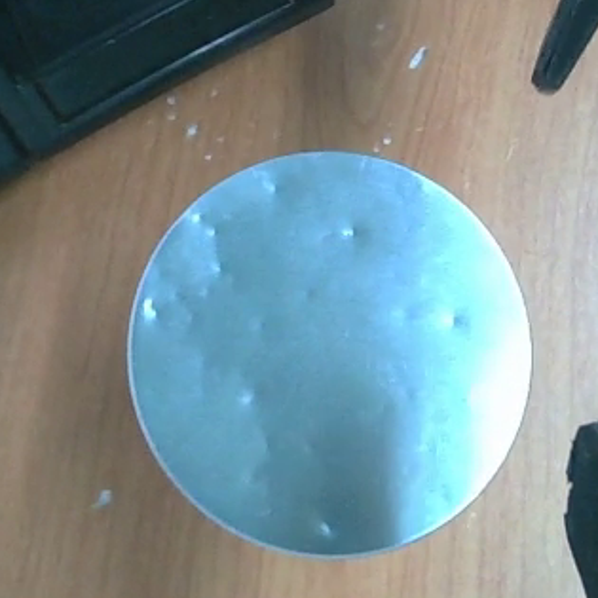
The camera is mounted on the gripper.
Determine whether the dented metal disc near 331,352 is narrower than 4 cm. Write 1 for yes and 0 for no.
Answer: 0
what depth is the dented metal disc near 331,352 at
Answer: About 15.3 cm.
